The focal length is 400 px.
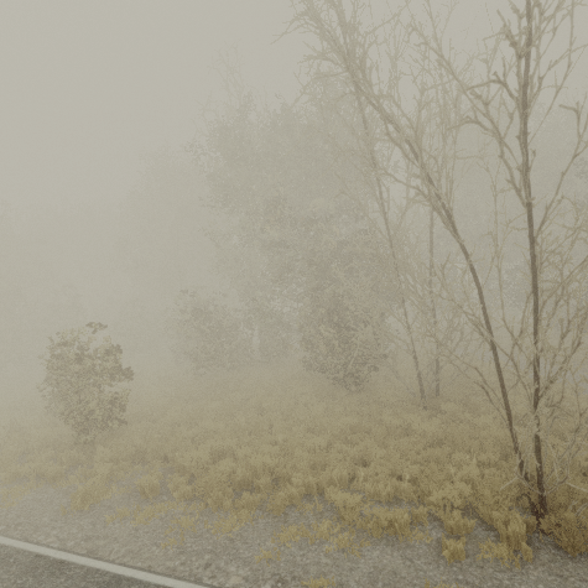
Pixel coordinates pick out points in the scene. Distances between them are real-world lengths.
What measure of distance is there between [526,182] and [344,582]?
246 inches

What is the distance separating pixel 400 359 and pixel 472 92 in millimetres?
16168

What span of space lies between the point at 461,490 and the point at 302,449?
12.7ft

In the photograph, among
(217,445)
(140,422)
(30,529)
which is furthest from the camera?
(140,422)

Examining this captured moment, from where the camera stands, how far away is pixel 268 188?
19381 mm

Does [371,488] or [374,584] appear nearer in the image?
[374,584]

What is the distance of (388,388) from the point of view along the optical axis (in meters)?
14.4

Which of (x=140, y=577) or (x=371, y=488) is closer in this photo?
(x=140, y=577)

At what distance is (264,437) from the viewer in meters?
10.6

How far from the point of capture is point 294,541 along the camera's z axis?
252 inches

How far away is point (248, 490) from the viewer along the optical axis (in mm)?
8311

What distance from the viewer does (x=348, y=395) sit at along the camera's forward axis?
14.2 meters

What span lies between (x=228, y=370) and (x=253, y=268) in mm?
5769

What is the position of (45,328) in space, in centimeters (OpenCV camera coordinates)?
(-1825, 266, 2863)

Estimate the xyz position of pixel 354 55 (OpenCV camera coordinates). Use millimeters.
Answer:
(1171, -4587, 8229)

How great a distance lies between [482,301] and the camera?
7.23 metres

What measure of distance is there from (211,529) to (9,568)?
324 centimetres

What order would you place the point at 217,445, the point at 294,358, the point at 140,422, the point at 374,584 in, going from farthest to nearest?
the point at 294,358 > the point at 140,422 > the point at 217,445 > the point at 374,584

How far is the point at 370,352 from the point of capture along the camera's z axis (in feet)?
42.5

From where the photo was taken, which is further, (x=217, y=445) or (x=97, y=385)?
(x=97, y=385)

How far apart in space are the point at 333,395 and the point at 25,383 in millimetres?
19710

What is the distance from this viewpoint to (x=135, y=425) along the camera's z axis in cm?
1257
